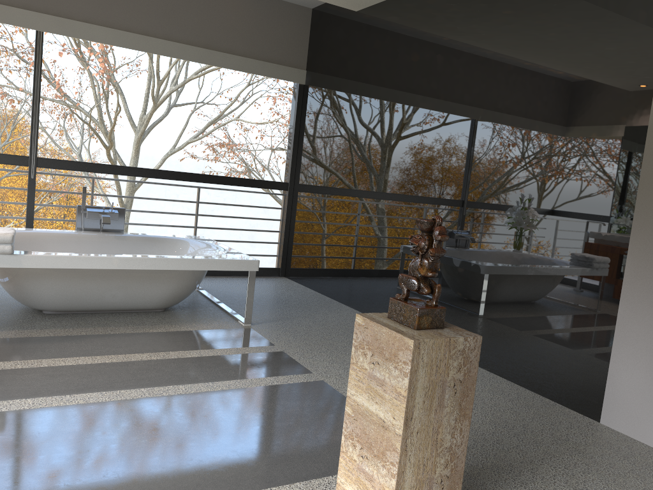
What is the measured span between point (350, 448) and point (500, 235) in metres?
2.20

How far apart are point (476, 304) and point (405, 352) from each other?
231 centimetres

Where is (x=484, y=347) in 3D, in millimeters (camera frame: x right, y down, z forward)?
(1073, 731, 3829)

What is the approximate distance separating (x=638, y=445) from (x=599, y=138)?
1.63 metres

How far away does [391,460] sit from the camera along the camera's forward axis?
1.78 m

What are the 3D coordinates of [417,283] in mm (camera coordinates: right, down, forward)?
(305, 148, 1895)

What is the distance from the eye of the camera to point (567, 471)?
2.48m

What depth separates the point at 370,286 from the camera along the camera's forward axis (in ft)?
16.5

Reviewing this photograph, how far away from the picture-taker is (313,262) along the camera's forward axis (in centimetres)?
595

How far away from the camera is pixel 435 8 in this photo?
4411 mm

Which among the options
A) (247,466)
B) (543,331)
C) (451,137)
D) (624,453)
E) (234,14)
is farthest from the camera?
(234,14)

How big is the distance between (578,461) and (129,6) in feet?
16.9

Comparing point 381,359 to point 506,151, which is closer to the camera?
point 381,359

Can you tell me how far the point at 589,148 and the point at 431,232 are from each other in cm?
181

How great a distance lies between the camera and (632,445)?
284cm

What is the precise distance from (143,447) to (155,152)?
5.54 m

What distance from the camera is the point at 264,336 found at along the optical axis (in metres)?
4.05

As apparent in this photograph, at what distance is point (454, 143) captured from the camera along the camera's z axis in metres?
4.16

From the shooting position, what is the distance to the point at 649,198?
290cm

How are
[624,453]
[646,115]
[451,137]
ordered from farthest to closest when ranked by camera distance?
1. [451,137]
2. [646,115]
3. [624,453]

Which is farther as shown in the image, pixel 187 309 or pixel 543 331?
pixel 187 309

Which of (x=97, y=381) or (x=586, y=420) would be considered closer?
(x=97, y=381)

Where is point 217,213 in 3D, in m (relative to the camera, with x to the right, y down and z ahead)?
(-1.50, -0.36, 7.81)
